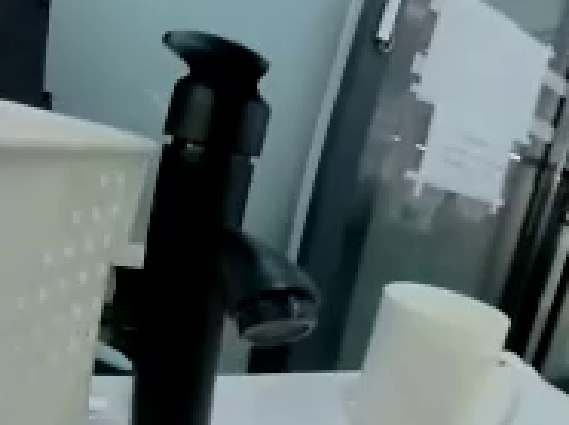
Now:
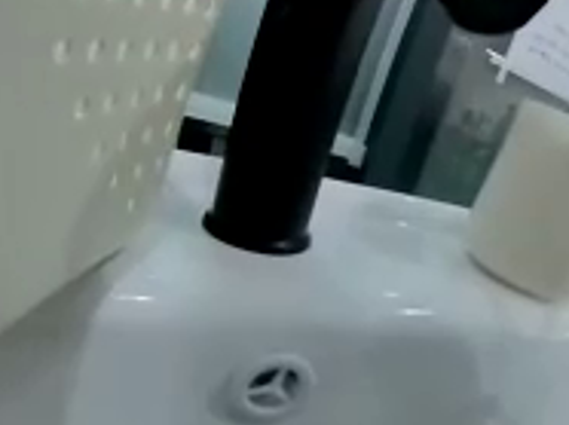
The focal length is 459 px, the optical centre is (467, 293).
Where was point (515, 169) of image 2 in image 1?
[385, 353]
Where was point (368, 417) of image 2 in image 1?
out of view
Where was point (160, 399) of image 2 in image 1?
out of view
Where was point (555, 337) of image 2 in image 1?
out of view
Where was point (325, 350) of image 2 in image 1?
out of view
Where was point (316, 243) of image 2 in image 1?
out of view
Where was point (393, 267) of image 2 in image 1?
out of view
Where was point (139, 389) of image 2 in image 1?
out of view
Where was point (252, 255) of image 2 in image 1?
out of view
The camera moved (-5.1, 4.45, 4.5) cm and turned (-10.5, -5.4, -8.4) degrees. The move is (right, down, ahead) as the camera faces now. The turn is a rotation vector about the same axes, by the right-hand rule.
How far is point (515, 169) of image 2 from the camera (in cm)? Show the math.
Same point in image 1: (385, 353)
Lens distortion: small
Corrected for the turn = (385, 353) rotated by (10.5, 5.4, 8.4) degrees = (428, 259)
Parallax in y = 259 - 169 = 90 px
Pixels from centre = 259 - 293 = -34 px
Depth = (focal length × move down - pixels from centre × move ahead) / parallax = (459 × 4.45 - (-34) × 4.5) / 90 = (2042.55 - (-153)) / 90 = 2195.55 / 90 = 24.4 cm
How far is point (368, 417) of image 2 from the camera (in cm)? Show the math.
Same point in image 1: out of view, so can't triangulate
Depth ≈ 18.5 cm
